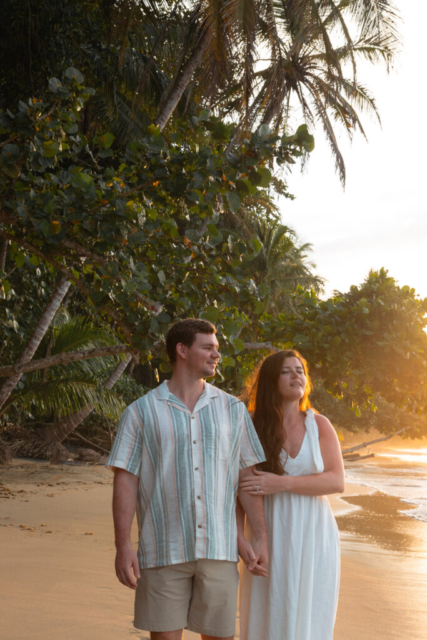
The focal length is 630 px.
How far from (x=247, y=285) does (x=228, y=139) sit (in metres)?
1.10

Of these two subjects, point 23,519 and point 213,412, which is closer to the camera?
point 213,412

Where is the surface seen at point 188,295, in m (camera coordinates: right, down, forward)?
(-0.18, -0.18, 4.58)

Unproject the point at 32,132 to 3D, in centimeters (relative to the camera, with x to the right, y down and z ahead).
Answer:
(-112, -116, 388)

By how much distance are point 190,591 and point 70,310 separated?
12361mm

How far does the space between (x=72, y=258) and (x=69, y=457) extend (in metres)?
13.9

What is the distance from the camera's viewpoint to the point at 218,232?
13.3 feet

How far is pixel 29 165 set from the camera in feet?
13.0

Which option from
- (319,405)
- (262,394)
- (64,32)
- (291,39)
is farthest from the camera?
(319,405)

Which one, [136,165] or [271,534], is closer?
[271,534]

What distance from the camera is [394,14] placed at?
10.2m

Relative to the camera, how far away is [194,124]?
12.5 feet

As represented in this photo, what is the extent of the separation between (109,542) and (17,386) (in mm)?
2744

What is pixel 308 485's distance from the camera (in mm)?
2750

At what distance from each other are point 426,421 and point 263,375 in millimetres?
34193

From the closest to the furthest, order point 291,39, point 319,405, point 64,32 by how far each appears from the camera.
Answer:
point 64,32 < point 291,39 < point 319,405

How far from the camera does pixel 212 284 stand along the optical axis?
456cm

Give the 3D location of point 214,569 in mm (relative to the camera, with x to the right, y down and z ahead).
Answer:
(5, 991, 2482)

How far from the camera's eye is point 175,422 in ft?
8.40

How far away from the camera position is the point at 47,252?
14.1 ft

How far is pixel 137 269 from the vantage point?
4383 mm

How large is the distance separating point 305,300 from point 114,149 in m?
6.21

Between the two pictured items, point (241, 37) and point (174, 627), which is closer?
point (174, 627)
